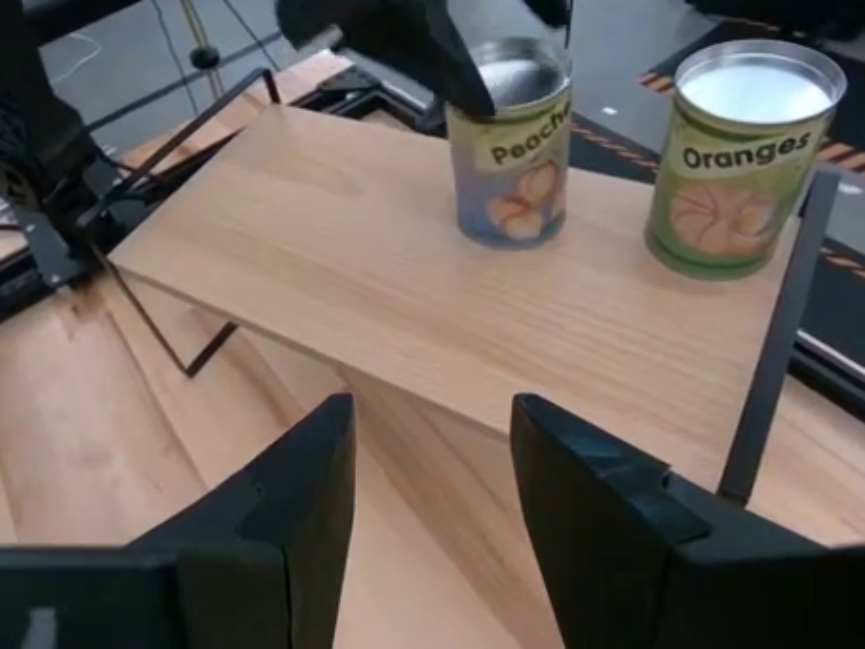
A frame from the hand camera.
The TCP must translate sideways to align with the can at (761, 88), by 0.158 m to the right.
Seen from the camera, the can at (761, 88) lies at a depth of 0.273 m.
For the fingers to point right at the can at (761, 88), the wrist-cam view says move up.
